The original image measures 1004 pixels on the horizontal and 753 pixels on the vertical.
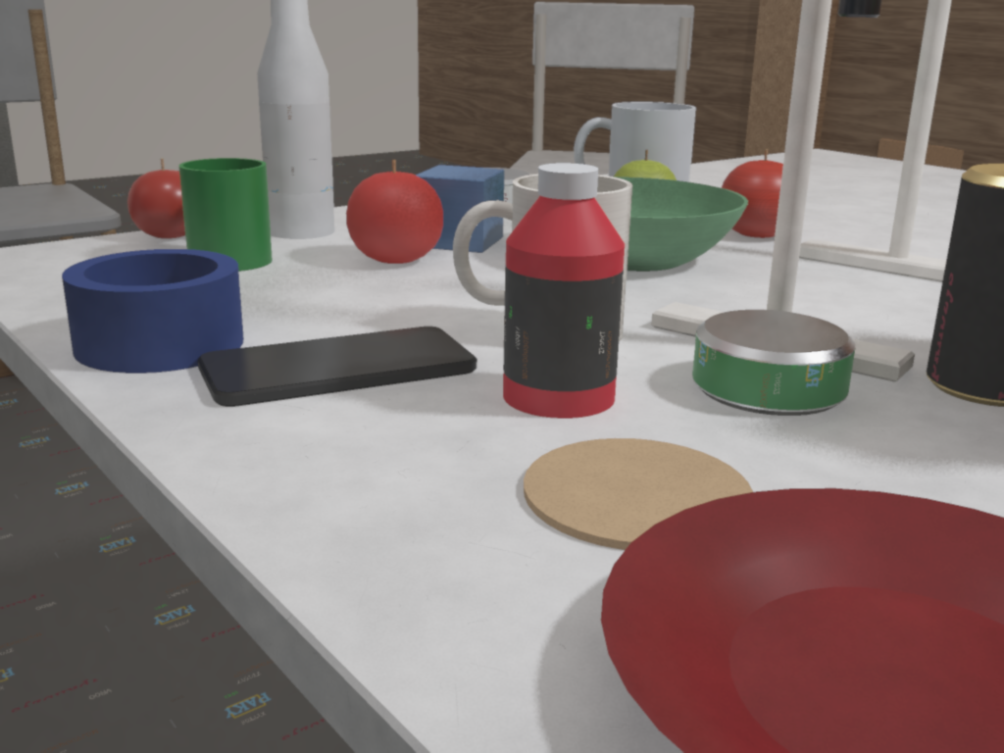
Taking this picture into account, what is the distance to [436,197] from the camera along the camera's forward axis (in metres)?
0.792

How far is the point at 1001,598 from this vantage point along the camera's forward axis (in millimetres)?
355

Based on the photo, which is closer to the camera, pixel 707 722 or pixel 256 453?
pixel 707 722

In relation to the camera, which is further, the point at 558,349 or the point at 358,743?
the point at 558,349

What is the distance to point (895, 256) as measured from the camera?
31.80 inches

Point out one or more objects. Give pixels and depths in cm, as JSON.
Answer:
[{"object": "can", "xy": [773, 362], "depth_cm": 51.4}]

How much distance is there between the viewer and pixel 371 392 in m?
0.547

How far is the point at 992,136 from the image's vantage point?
301.7 centimetres

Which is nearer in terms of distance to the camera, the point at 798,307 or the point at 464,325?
the point at 464,325

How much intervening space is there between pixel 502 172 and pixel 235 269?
0.337 m

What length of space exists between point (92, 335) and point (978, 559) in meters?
0.460

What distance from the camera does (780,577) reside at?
36.7 cm

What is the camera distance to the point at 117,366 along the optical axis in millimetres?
567

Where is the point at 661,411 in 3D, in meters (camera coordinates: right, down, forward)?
(0.084, 0.018, 0.530)

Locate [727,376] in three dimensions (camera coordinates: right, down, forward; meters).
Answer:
(0.119, 0.000, 0.529)

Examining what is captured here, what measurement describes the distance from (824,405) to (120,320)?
1.263 feet

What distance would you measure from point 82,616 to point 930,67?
132.1 cm

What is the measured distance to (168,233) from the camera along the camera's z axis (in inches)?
33.72
